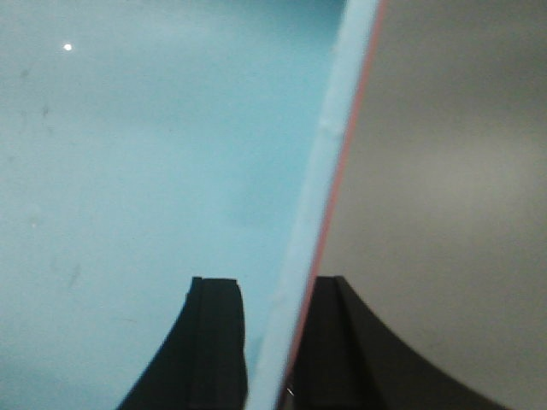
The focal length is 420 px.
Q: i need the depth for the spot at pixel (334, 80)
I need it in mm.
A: About 115 mm.
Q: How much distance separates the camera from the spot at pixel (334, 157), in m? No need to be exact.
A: About 0.13 m.
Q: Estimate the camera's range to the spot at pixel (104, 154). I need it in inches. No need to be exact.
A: About 8 in.
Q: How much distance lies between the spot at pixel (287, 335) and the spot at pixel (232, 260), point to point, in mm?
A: About 104 mm.
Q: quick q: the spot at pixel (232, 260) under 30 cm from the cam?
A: Yes.
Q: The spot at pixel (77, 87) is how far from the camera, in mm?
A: About 195 mm.
